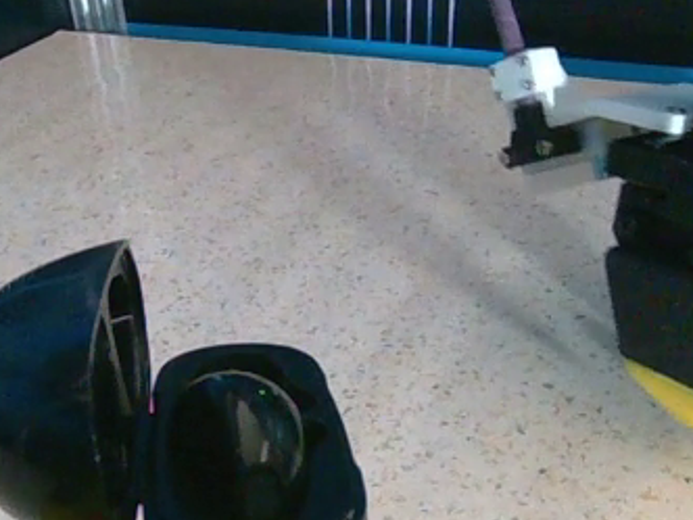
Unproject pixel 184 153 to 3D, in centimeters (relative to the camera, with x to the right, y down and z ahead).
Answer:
(-10.7, -7.0, 53.3)

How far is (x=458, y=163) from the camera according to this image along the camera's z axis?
50.4 cm

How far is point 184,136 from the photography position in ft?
1.823

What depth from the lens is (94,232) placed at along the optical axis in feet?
1.472

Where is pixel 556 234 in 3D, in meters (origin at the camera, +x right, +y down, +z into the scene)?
(0.106, -0.012, 0.431)

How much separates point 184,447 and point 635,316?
0.227m

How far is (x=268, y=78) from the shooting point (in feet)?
2.106

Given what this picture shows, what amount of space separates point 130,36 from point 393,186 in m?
0.462

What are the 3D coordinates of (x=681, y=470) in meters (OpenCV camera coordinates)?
(0.116, 0.074, 0.294)

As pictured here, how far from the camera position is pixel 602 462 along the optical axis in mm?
298

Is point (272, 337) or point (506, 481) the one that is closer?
point (506, 481)

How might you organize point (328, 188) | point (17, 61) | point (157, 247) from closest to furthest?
point (157, 247)
point (328, 188)
point (17, 61)

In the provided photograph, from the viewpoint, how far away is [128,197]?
1.587ft

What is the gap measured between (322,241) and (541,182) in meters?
0.144

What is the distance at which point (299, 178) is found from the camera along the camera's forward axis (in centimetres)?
49.6

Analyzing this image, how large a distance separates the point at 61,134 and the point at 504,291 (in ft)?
1.138

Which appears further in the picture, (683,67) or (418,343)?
(683,67)

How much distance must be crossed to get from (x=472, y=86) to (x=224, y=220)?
0.796ft

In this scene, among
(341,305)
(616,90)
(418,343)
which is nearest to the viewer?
(418,343)

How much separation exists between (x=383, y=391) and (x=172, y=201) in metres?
0.206

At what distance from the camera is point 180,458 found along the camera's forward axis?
72 millimetres

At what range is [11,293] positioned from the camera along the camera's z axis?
0.073m

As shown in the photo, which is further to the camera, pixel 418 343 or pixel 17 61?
pixel 17 61
